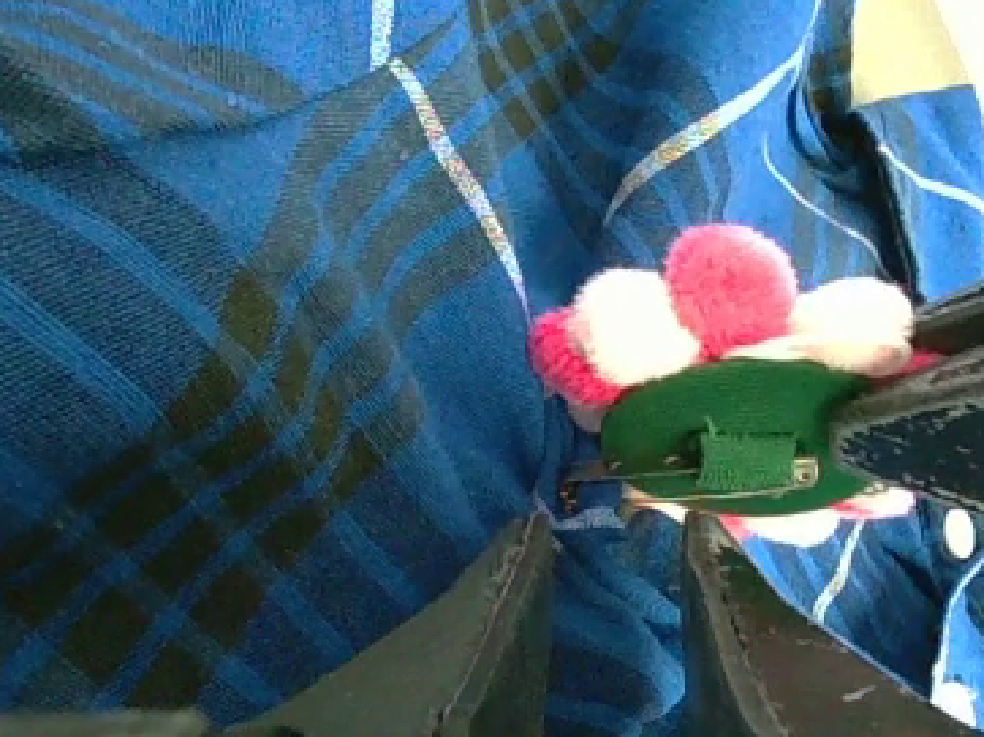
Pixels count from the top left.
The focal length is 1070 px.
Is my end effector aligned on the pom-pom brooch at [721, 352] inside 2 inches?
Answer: yep
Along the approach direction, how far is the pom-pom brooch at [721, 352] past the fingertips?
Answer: 0.5 inches
